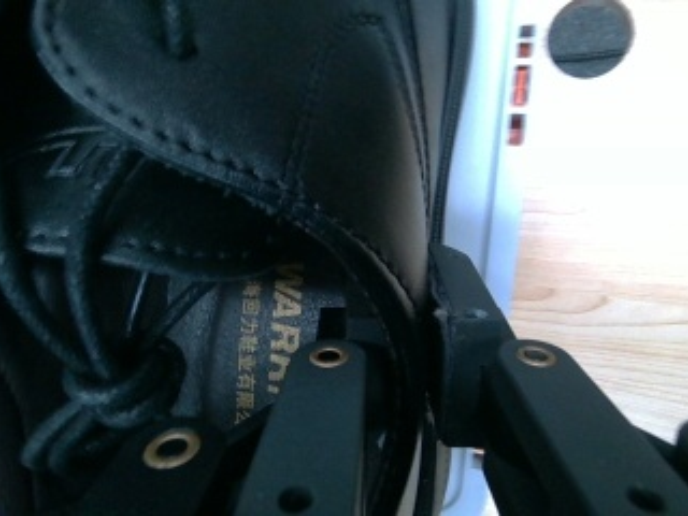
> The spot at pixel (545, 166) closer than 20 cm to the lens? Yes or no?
No.
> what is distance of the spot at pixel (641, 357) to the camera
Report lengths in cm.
29.2 cm.
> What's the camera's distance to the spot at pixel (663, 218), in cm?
27.7 cm.
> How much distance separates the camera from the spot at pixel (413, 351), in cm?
8.4 cm.
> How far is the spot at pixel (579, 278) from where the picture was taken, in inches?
11.8 in.
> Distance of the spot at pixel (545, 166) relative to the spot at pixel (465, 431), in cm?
26.0 cm.
